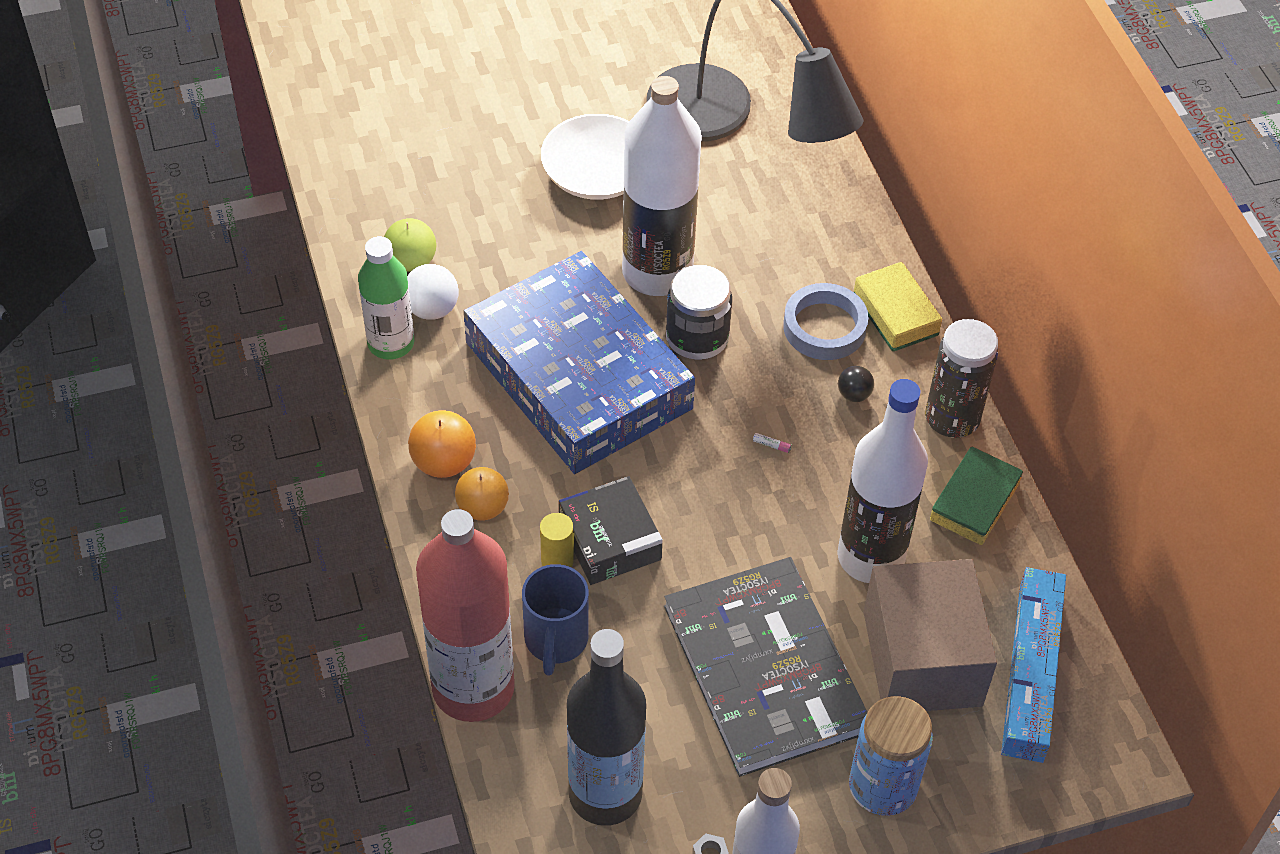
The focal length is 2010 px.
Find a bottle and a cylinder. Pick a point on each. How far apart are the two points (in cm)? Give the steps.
Bottle: at (660, 190), depth ≈ 231.0 cm
Cylinder: at (556, 540), depth ≈ 216.6 cm
Difference across the image ≈ 41.0 cm
Depth difference = 231.0 − 216.6 = 14.4 cm
Distance = √(difference across the image² + depth difference²) = √(41.0² + 14.4²) = 43.5 cm
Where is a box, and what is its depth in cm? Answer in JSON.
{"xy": [1034, 665], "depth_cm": 211.9}
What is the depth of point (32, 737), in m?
3.130
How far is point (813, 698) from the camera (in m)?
2.111
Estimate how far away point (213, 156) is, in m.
3.871
